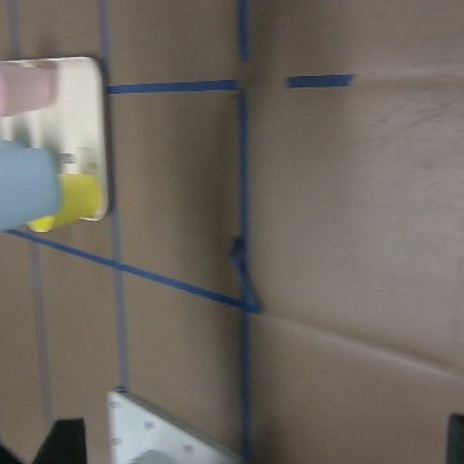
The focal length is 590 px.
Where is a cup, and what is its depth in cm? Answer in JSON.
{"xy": [12, 89], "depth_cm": 78.9}
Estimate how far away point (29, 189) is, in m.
0.487
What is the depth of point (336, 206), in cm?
53.8
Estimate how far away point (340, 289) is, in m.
0.552
